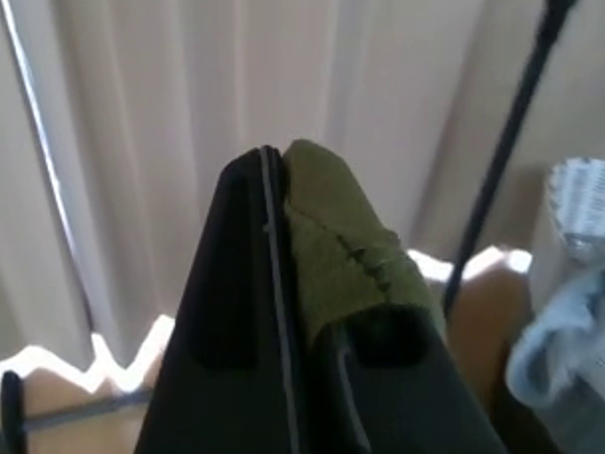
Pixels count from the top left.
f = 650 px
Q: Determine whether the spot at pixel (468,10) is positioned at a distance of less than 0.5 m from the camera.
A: no
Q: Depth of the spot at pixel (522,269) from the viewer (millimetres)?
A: That's 1448 mm.
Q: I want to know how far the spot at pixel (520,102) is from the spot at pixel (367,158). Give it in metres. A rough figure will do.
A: About 0.32 m, straight-line.
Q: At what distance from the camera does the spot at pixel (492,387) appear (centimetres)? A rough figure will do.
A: The spot at pixel (492,387) sits about 121 cm away.
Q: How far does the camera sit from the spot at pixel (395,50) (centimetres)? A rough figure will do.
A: Roughly 92 cm from the viewpoint.
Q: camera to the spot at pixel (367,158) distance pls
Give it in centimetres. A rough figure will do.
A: Around 106 cm.
